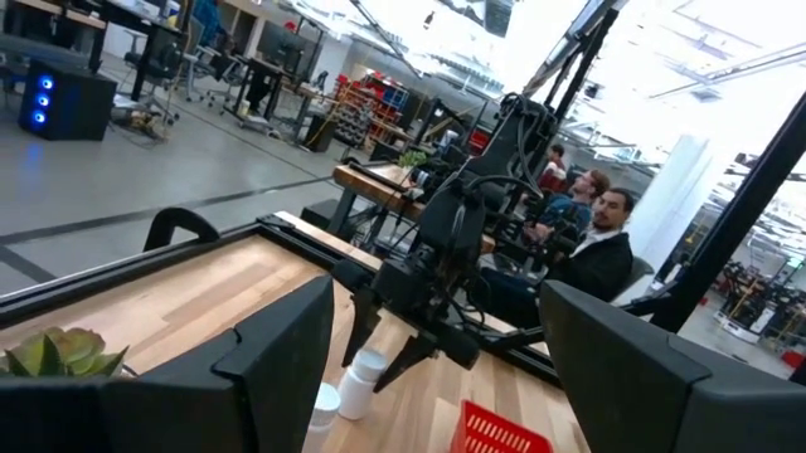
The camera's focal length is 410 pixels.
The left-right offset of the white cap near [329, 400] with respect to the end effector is 78 millimetres to the left.
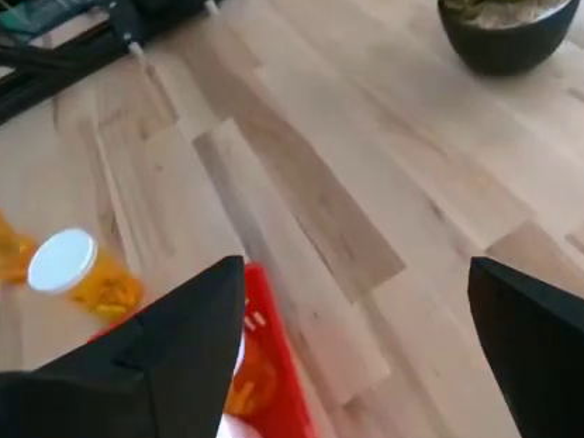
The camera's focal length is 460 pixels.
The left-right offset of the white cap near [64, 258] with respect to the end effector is 177 millimetres to the left.
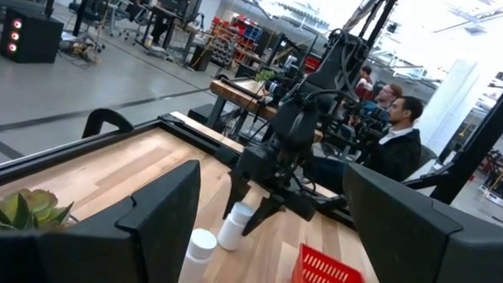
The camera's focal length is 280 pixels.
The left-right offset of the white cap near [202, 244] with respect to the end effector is 70 millimetres to the left.
